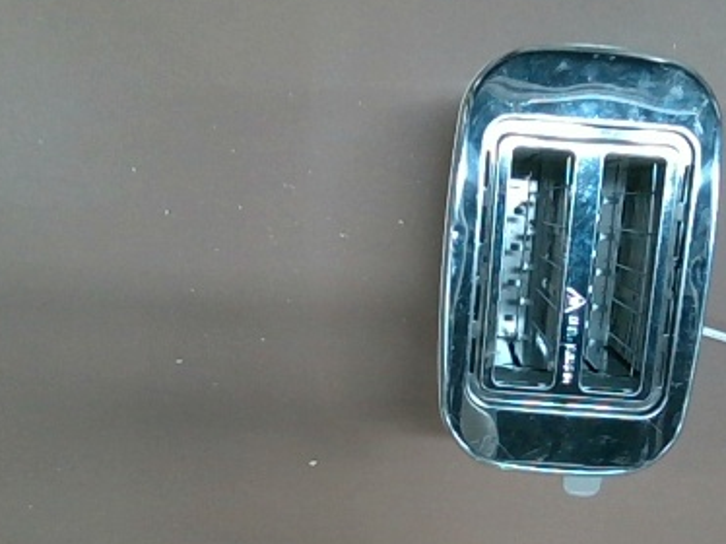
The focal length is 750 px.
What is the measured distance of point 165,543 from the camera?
671 mm

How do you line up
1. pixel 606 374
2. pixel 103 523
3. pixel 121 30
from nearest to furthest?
1. pixel 606 374
2. pixel 121 30
3. pixel 103 523

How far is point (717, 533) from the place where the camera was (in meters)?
0.601

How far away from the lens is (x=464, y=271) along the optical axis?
43.2 cm

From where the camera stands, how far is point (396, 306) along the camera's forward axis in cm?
62.3

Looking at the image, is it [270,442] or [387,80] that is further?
[270,442]

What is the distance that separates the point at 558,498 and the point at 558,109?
356 millimetres

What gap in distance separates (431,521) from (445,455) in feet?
0.203

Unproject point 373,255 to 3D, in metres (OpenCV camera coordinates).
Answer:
(0.010, -0.013, 0.622)

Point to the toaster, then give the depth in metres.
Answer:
(581,267), 0.422 metres

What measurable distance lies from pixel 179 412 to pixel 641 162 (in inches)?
17.04

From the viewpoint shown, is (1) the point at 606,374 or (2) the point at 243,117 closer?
(1) the point at 606,374

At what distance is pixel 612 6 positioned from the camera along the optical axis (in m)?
0.579

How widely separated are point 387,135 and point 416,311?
0.470 feet

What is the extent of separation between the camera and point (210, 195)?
2.088 feet

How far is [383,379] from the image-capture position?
63.0 cm

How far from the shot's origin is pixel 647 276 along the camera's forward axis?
0.435m

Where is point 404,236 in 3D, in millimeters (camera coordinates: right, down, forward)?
(35, -28, 617)
